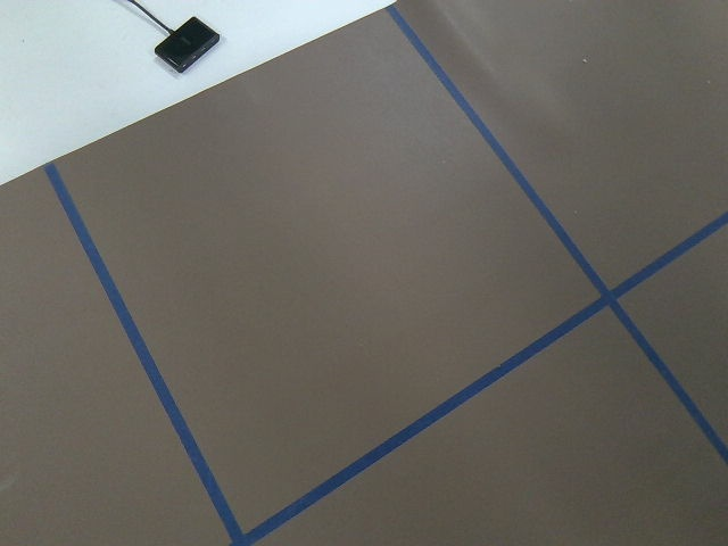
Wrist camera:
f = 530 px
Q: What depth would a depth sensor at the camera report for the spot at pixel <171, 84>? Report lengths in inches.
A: Approximately 25.7 inches.
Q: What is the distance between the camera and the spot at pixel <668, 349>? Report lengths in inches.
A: I'd say 20.0 inches.
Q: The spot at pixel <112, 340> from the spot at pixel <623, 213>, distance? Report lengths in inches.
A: Around 20.3 inches, point to point.
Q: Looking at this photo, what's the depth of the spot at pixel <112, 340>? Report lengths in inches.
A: The spot at pixel <112, 340> sits about 18.7 inches away.
